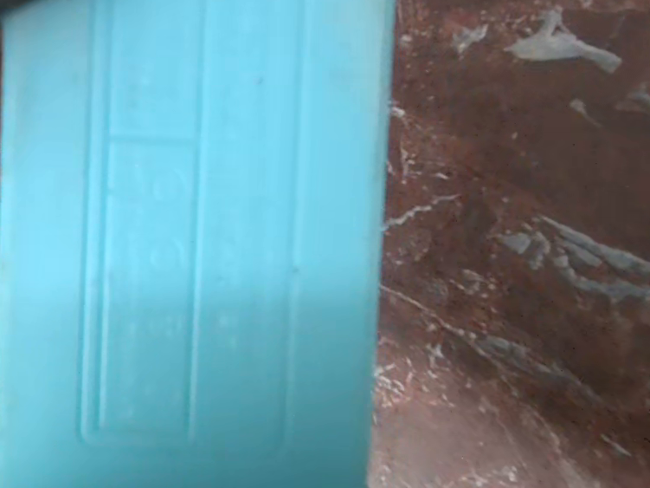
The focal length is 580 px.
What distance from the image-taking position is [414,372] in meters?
0.186

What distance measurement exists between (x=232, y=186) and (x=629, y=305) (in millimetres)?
128

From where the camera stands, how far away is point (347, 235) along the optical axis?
0.080 metres

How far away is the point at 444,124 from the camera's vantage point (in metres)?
0.186

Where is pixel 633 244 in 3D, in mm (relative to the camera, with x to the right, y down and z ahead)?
(72, -1, 171)

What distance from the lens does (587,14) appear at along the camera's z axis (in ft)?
0.578

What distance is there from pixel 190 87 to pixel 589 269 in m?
0.132

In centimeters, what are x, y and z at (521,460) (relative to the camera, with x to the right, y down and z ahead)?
(4.7, 5.1, 17.7)

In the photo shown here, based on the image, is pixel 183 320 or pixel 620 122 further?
pixel 620 122

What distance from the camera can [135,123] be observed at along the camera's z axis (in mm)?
70

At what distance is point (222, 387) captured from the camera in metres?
0.079

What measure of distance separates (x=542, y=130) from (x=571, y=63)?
0.059 feet

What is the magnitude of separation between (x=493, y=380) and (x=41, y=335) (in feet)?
0.446

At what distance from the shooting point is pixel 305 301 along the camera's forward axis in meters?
0.080

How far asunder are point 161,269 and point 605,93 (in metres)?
0.141

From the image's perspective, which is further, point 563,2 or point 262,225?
point 563,2

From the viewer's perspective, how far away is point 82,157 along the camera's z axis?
0.227 ft

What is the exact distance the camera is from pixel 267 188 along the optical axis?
0.250ft

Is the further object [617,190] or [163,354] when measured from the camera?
[617,190]

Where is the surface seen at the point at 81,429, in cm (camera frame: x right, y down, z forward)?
(-3.2, 2.3, 7.4)

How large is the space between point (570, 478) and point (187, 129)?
0.143 m
